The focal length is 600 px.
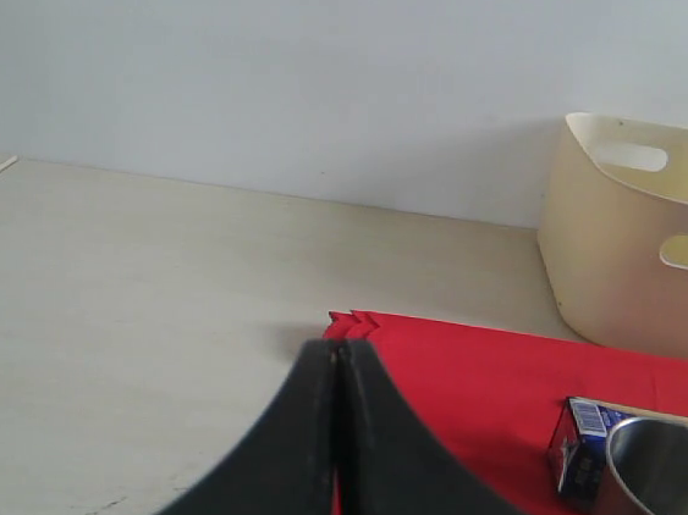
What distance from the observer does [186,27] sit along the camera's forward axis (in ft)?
2.011

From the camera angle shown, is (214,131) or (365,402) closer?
(365,402)

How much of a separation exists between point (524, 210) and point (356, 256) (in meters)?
0.226

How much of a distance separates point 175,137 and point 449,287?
0.349 meters

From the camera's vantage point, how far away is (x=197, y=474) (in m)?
0.348

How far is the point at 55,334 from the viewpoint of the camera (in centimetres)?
44.0

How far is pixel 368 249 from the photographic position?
61.3 cm

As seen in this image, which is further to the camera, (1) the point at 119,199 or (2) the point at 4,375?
(1) the point at 119,199

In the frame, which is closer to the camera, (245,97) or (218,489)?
(218,489)

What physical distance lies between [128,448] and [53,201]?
345 mm

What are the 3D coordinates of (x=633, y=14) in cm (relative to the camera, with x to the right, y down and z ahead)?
(28.3, -23.9, 58.5)

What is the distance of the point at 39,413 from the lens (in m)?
0.379

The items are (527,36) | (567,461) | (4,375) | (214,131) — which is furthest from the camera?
(214,131)

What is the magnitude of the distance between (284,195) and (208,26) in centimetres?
20.3

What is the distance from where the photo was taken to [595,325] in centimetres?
51.3

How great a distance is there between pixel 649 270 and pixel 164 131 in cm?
50.4

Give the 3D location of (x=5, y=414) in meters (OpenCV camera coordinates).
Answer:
(-0.206, 0.095, 0.374)

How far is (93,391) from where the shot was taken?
39.9 cm

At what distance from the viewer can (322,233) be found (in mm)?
633

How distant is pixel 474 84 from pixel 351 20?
0.478ft

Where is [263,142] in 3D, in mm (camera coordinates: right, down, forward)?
(-91, -131, 672)

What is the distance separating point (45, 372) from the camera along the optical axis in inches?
16.01

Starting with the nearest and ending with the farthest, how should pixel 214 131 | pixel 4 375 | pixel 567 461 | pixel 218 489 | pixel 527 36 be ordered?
pixel 218 489, pixel 567 461, pixel 4 375, pixel 527 36, pixel 214 131
